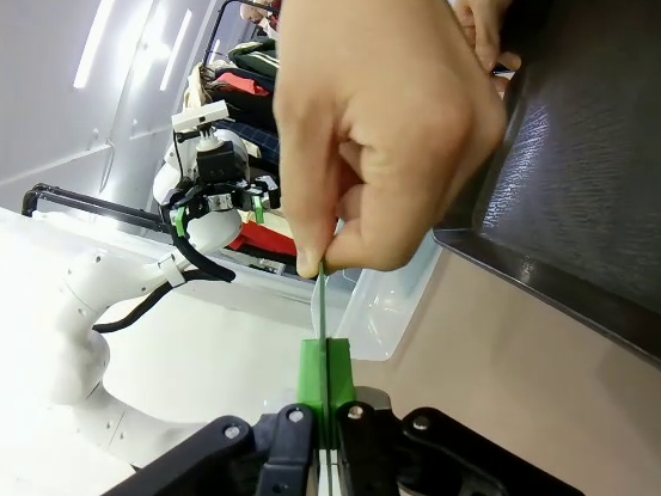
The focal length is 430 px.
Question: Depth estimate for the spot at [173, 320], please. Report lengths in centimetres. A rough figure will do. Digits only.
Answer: 176

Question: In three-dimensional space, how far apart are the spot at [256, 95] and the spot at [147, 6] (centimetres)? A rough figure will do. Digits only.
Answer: 271

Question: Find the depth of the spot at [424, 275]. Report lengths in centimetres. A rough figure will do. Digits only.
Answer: 57

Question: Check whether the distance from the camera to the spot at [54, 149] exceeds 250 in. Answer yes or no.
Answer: no

